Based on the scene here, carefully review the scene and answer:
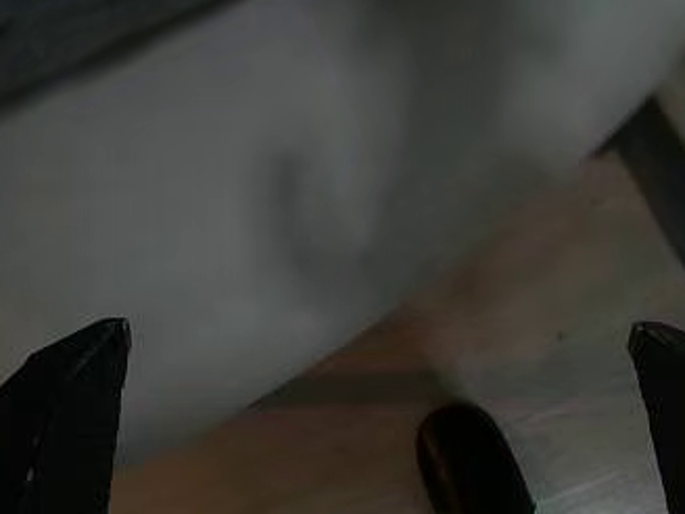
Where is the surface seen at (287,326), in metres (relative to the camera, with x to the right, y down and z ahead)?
(-0.018, 0.022, 0.270)

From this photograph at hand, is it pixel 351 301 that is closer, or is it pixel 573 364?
pixel 351 301

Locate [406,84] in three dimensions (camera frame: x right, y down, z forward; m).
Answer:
(0.019, -0.051, 0.249)

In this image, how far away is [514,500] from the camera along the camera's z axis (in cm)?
63.4

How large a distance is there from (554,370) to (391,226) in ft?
1.33

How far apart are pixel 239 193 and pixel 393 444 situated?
0.45 m

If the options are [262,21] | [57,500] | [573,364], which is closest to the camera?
[57,500]

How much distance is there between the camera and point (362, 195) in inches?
10.09

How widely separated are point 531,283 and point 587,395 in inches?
3.58

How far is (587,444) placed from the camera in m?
0.63

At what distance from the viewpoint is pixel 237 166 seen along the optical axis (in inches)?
9.76

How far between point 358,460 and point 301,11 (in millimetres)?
488

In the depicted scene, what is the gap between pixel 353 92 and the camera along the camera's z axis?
24.6cm

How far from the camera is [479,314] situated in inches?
25.64

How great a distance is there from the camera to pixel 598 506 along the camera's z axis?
2.070 ft

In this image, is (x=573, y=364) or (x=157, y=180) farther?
(x=573, y=364)

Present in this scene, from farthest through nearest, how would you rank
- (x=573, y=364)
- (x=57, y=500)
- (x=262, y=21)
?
(x=573, y=364), (x=262, y=21), (x=57, y=500)

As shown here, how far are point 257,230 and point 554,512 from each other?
469mm

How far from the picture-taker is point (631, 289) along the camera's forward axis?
2.069ft

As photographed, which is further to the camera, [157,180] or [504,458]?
[504,458]

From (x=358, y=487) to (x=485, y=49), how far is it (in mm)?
490

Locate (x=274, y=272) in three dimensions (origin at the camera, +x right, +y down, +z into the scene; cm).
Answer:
(-2.1, 0.5, 26.0)

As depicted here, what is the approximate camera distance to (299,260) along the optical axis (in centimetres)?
26.0
